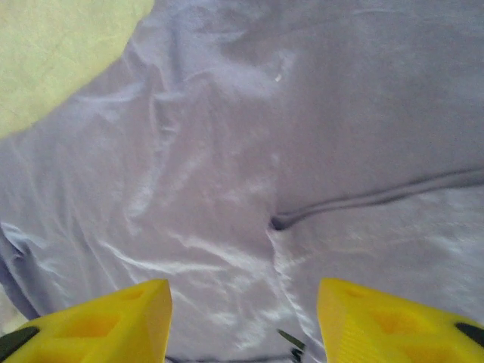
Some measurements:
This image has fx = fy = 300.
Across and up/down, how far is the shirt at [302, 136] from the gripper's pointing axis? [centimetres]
right by 2.9cm, up by 2.9cm
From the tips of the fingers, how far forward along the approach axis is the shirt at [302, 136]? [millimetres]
around 71mm
